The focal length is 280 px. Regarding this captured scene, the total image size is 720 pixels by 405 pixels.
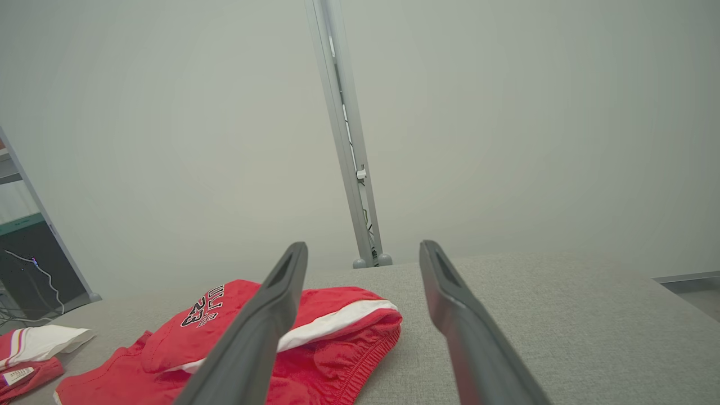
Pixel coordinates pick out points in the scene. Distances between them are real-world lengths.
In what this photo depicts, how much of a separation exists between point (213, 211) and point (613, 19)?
104.4 centimetres

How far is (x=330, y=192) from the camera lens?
73.3cm

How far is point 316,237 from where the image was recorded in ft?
2.545

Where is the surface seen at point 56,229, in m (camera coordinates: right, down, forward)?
(-0.941, 0.086, 0.820)

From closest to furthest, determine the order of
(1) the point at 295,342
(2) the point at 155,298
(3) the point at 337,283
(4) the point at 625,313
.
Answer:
(1) the point at 295,342 < (4) the point at 625,313 < (3) the point at 337,283 < (2) the point at 155,298

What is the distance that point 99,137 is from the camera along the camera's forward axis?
71.8 centimetres

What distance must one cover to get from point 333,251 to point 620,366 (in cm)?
63.1

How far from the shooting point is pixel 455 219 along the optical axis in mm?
727

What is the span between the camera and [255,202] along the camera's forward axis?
755mm

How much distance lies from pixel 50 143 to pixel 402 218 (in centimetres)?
99.7

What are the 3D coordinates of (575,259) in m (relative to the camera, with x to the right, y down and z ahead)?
(0.325, 0.086, 0.410)

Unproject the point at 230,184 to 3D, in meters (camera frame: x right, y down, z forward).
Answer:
(-0.345, -0.046, 0.743)

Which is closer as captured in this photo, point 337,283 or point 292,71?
point 337,283

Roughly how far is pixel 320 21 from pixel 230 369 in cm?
69.7

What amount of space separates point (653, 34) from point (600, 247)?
49.6 centimetres

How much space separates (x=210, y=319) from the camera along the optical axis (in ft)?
0.959

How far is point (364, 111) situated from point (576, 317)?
1.822 ft

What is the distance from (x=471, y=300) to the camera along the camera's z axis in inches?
2.98

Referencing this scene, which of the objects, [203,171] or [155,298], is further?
[203,171]

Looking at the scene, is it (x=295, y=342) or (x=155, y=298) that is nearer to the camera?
(x=295, y=342)

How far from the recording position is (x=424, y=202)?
72.3cm

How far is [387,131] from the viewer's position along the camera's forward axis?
26.65 inches

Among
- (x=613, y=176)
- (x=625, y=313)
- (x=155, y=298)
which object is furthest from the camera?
(x=613, y=176)
